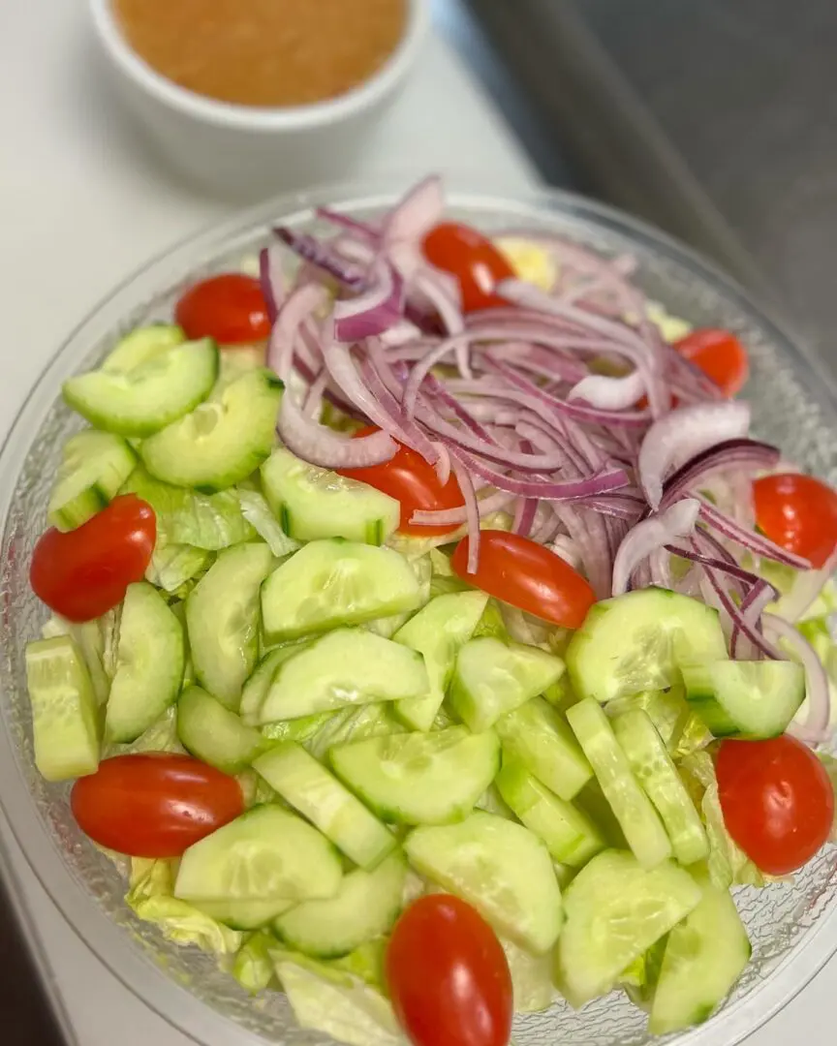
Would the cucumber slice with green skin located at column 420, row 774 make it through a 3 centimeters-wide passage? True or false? True.
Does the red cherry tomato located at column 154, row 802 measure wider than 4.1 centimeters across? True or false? False.
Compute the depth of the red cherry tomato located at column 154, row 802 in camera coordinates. 30.4 centimeters.
